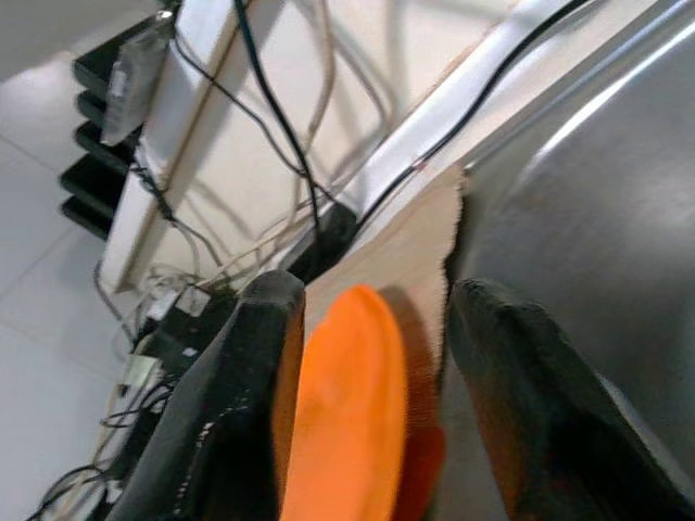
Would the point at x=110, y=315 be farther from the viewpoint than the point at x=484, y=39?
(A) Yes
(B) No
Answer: (A)
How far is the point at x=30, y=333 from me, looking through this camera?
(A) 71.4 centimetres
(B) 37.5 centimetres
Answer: (A)
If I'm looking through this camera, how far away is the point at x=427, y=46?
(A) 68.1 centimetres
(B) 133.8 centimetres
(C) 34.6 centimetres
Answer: (C)
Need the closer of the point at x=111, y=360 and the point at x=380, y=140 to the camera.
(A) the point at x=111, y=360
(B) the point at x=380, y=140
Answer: (B)
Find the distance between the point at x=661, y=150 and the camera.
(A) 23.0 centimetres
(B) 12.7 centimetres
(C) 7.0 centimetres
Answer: (A)
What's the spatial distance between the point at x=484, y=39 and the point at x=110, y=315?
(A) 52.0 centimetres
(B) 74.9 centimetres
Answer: (B)
